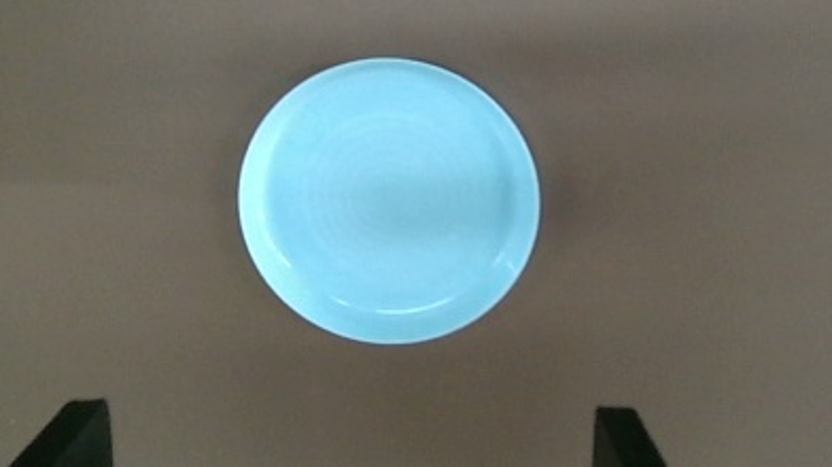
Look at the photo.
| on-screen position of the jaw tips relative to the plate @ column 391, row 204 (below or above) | below |
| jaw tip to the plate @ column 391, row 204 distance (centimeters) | 35.7 |
